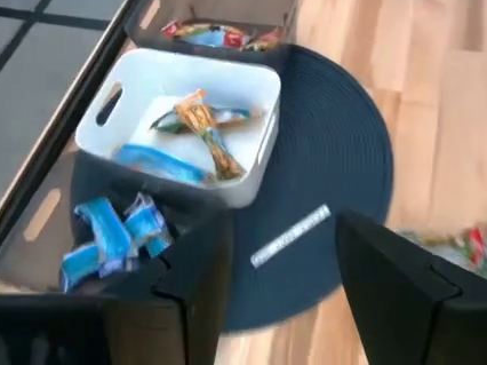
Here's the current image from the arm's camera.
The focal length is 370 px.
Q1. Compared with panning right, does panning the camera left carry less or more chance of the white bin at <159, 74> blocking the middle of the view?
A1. More.

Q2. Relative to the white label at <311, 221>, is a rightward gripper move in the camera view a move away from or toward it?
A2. Toward.

